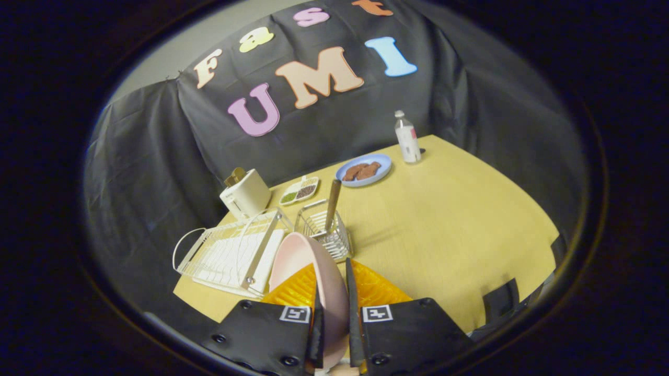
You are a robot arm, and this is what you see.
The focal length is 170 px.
**Does pixel (367, 103) appear closer to the camera than pixel (450, 156) in this picture?
A) No
B) Yes**
A)

**Which of pixel (368, 71) and pixel (394, 184) is at the front, depth-wise?
A) pixel (368, 71)
B) pixel (394, 184)**
B)

**Tell me the distance from the viewpoint to pixel (339, 172).
A) 38.4 centimetres
B) 62.4 centimetres**
B)

